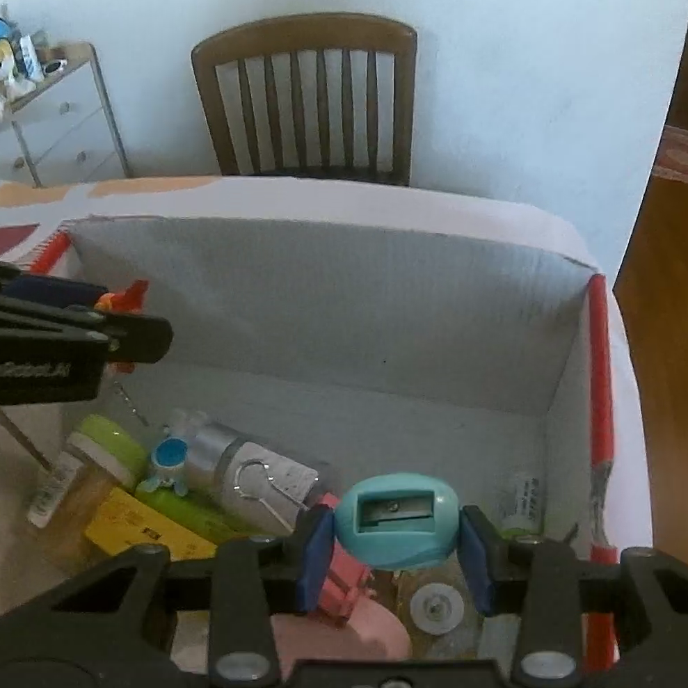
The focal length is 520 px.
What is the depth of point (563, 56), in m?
0.816
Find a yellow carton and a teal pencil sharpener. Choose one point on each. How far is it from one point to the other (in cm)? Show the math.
Yellow carton: at (124, 522), depth ≈ 21.5 cm
Teal pencil sharpener: at (394, 522), depth ≈ 13.8 cm
Offset in the image plane ≈ 13.1 cm
Depth offset = 21.5 - 13.8 = 7.7 cm
Distance = sqrt(offset in the image plane^2 + depth offset^2) = sqrt(13.1^2 + 7.7^2) = 15.2 cm
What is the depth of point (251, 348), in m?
0.287
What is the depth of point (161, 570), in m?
0.079
